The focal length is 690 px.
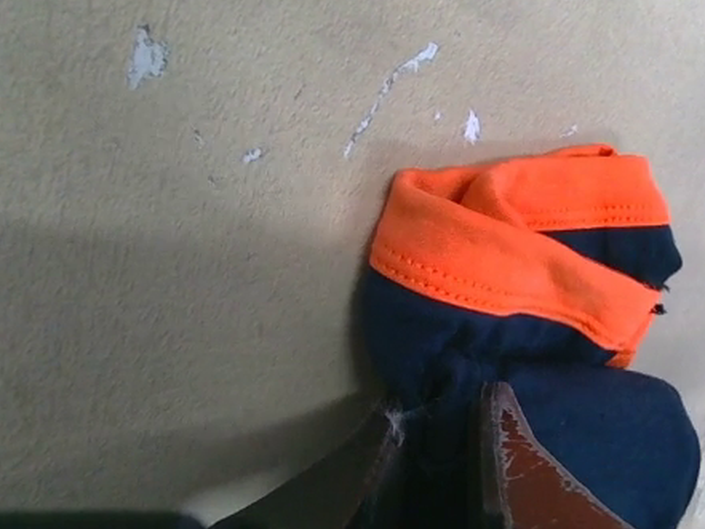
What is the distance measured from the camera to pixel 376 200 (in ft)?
0.470

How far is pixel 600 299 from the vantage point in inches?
6.11

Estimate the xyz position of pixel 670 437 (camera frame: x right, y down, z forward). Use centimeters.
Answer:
(8.3, 4.5, 16.6)

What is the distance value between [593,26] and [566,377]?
0.293ft

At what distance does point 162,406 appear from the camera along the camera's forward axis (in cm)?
12.8

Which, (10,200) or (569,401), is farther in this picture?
(569,401)

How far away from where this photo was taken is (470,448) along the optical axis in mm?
121

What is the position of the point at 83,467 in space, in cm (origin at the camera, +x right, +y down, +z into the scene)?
(-4.3, 3.4, 12.3)

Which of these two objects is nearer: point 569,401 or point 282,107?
point 282,107

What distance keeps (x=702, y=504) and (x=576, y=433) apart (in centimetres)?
23.3

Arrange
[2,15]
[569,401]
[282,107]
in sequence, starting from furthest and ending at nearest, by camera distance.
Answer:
[569,401], [282,107], [2,15]

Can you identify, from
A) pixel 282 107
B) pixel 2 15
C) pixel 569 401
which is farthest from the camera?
pixel 569 401

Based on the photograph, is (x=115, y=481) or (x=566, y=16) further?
(x=566, y=16)

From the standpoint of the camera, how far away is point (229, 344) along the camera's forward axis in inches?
5.23

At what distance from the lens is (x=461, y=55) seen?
0.477 feet

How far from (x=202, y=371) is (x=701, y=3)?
0.581 ft

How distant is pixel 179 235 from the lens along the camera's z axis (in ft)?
0.398

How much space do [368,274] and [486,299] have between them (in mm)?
26

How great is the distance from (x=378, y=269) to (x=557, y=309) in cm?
4.3

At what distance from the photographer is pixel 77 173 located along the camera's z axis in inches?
4.32

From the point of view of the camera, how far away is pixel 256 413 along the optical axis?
0.141m

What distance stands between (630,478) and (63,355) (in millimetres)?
125

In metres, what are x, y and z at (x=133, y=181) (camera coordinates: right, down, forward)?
(-0.033, -0.013, 0.115)
